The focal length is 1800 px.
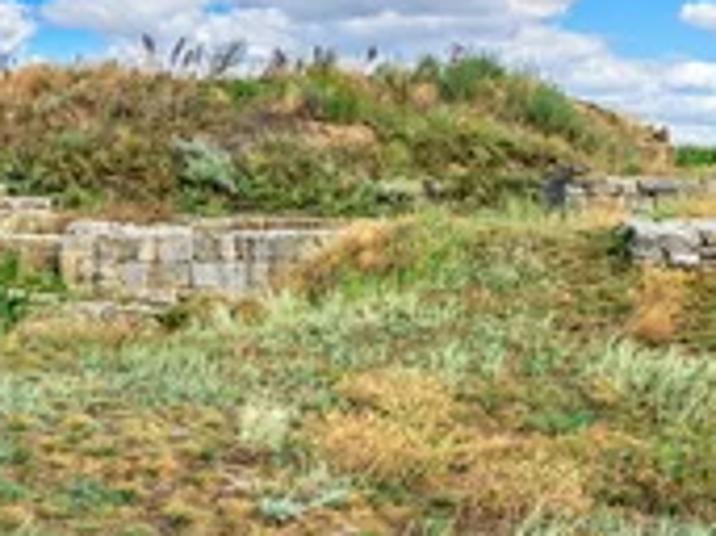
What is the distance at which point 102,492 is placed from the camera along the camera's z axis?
7868 mm

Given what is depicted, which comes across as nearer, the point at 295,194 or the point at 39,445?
the point at 39,445

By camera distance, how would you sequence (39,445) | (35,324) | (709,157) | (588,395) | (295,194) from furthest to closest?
1. (709,157)
2. (295,194)
3. (35,324)
4. (588,395)
5. (39,445)

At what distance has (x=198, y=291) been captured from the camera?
1624cm

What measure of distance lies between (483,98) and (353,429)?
21.4 metres

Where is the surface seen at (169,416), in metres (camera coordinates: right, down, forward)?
(-0.99, 0.79, 9.47)

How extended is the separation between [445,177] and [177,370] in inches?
601

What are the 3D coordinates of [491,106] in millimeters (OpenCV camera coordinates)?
(2120, -2616, 29883)

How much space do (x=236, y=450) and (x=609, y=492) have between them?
1723 millimetres

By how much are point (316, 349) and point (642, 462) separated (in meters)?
3.52

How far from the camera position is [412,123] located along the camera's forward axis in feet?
89.7

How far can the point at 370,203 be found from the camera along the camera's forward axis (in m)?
24.4

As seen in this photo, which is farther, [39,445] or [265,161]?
[265,161]

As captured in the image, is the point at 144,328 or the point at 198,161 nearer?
the point at 144,328

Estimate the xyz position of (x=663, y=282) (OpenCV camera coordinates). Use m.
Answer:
(2.29, 0.11, 14.31)

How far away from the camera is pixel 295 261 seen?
16228 millimetres

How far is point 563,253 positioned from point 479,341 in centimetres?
308

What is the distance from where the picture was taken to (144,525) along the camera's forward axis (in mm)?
7391

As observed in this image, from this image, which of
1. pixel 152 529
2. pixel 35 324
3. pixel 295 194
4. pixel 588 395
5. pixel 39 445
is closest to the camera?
pixel 152 529

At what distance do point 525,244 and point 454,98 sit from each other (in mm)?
14370

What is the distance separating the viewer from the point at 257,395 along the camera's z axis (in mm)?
10059

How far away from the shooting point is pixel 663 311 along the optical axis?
13445mm

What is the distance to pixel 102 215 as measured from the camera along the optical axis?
72.9ft
